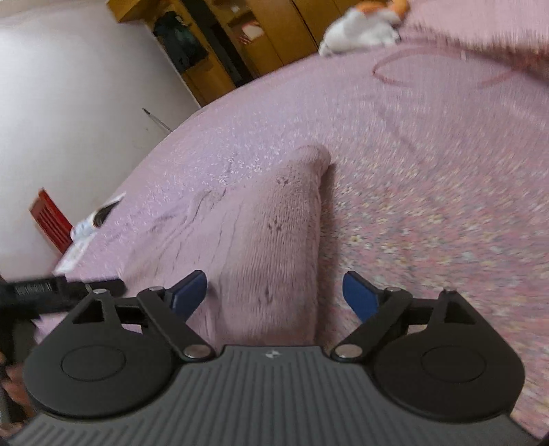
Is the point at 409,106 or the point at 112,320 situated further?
the point at 409,106

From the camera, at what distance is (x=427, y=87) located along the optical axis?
0.344 metres

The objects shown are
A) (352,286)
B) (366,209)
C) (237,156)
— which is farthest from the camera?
(237,156)

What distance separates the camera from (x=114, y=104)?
210.9cm

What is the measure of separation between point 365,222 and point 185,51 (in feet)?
10.506

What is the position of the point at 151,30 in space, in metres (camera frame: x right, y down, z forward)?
(-1.774, -2.663, 2.697)

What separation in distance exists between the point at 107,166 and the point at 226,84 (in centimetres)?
178.3

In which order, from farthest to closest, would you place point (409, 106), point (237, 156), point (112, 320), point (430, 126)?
point (237, 156) → point (409, 106) → point (430, 126) → point (112, 320)

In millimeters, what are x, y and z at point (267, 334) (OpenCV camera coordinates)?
(-3, 61, 120)

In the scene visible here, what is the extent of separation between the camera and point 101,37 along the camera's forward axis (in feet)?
6.362

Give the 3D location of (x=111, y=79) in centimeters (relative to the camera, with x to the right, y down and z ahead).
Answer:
(-176.1, -145.4, 209.0)

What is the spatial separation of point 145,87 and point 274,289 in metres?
3.253

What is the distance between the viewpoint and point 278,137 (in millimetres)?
456

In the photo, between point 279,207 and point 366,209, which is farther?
point 366,209

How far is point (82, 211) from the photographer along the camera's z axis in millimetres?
1674

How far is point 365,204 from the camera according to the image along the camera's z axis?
8.82 inches

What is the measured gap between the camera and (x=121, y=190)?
913 millimetres

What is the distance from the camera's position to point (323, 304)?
170mm

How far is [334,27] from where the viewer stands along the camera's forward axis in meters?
0.931

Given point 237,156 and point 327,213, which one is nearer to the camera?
point 327,213

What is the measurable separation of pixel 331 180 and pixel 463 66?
1.392 ft

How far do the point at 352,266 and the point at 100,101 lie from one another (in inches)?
109.21

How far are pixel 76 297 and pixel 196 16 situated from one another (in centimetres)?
342.2
